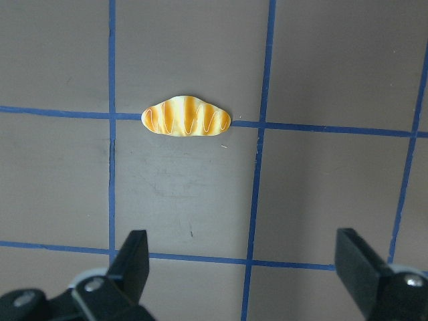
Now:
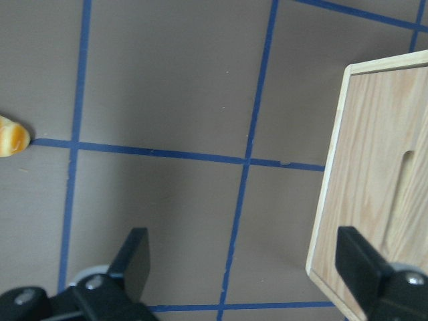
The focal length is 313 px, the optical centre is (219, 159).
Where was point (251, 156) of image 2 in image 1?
[418, 129]
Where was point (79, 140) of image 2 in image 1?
[266, 121]
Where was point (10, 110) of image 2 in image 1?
[216, 99]
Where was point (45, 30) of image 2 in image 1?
[242, 33]
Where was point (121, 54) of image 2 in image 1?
[301, 45]
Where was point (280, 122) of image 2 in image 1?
out of view
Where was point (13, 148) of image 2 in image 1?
[221, 128]
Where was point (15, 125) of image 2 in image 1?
[221, 110]
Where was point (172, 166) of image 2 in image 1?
[342, 140]
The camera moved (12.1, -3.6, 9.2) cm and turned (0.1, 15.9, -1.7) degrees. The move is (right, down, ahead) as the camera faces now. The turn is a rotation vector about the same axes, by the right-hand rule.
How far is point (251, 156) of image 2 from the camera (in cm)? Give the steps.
Same point in image 1: (418, 129)
Lens distortion: small
Without the rotation = (418, 129) rotated by (-0.1, -15.9, 1.7) degrees = (313, 137)
Shift in x = 313 - 251 = 62 px
Pixels from centre = 313 - 219 = 94 px
Depth = (focal length * move right - pixels from centre * move ahead) / shift = (313 * 12.1 - 94 * 9.2) / 62 = (3787.3 - 864.8) / 62 = 2922.5 / 62 = 47.1 cm
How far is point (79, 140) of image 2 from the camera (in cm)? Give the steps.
Same point in image 1: (266, 121)
Lens distortion: small
Without the rotation = (266, 121) rotated by (-0.1, -15.9, 1.7) degrees = (180, 122)
Shift in x = 180 - 79 = 101 px
Pixels from centre = 180 - 219 = -39 px
Depth = (focal length * move right - pixels from centre * move ahead) / shift = (313 * 12.1 - (-39) * 9.2) / 101 = (3787.3 - (-358.8)) / 101 = 4146.1 / 101 = 41.1 cm
